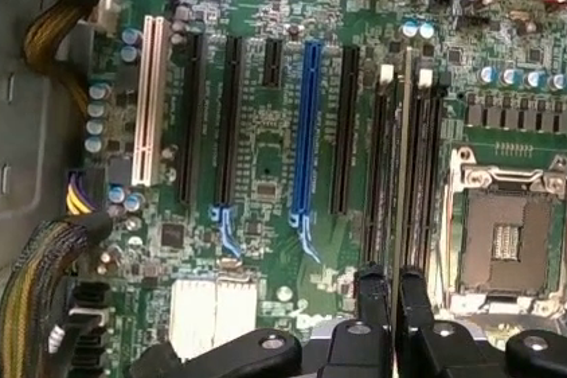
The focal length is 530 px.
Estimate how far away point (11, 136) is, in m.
0.22
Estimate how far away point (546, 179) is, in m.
0.29
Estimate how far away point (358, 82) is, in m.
0.29
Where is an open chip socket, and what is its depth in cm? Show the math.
Pixel: (504, 238)
Opposite edges: (502, 295), (515, 168)
Apparent size = √((515 - 502)² + (295 - 168)²) = 128 px
Real size ≈ 7.1 cm
Distance from the camera = focal length · real size / apparent size = 530 · 7.1 / 128 = 29.4 cm
